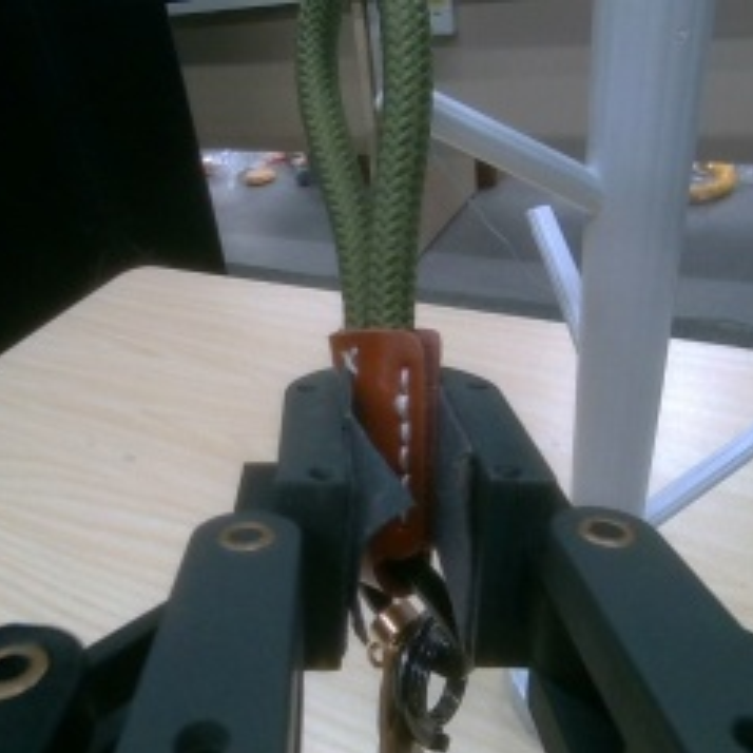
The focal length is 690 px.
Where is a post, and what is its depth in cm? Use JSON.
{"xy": [634, 238], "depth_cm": 14.4}
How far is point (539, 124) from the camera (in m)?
1.470
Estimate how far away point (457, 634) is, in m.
0.084
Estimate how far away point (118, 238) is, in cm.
124.1
